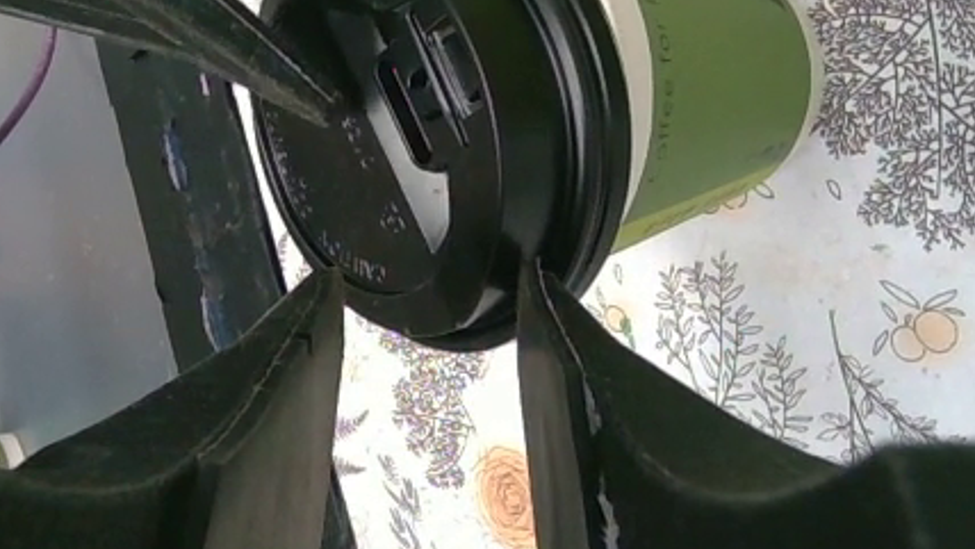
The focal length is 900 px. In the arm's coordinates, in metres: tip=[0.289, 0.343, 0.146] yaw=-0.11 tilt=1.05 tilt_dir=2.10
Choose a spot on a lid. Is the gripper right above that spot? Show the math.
Lid: pixel (474, 158)
Going straight down, the gripper lands at: (456, 283)
Offset right in the image: about 0.008 m
Offset up in the image: about 0.022 m
Image right, in the arm's axes = (cos(yaw), sin(yaw)) = (cos(-0.11), sin(-0.11)) = (0.994, -0.110)
Image up, in the arm's axes = (-sin(yaw), cos(yaw)) = (0.110, 0.994)
Move = offset right * image right + offset up * image up = 0.008 * (0.994, -0.110) + 0.022 * (0.110, 0.994) = (0.010, 0.021) m
Goal = tip + move = (0.289, 0.343) + (0.010, 0.021) = (0.299, 0.364) m
Distance to move = sqrt(0.010^2 + 0.021^2) = 0.023 m
Lined up (within 0.02 m)? 0.023 >= 0.02, so no
